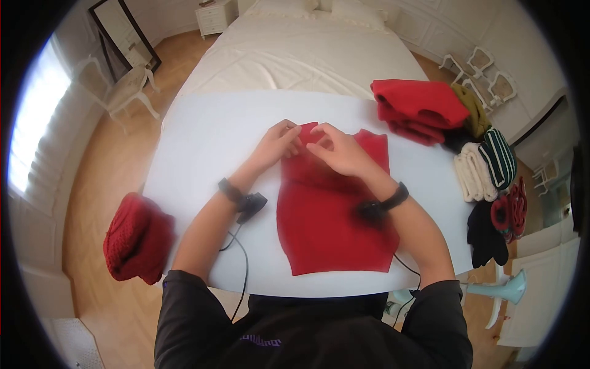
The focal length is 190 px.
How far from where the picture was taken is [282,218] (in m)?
0.41

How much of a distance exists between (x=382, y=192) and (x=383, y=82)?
359 millimetres

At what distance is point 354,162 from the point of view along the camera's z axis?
337mm

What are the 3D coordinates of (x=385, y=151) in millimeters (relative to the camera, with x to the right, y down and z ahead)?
(232, -98, 450)

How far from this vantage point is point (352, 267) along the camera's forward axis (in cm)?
37.7

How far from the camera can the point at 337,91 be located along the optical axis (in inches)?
39.58

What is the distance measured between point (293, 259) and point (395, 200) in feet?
0.78

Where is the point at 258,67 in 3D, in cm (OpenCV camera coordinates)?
(-24.5, -78.4, 101.3)

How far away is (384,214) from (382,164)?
0.541 ft

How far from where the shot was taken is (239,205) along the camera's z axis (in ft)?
1.16

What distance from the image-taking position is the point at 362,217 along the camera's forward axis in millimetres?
366

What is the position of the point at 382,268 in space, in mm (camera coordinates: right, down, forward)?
(194, 180, 373)

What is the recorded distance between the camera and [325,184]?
1.373 ft

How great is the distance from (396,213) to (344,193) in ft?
0.42

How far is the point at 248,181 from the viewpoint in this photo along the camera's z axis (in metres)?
0.36

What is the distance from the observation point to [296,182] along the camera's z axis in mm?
425
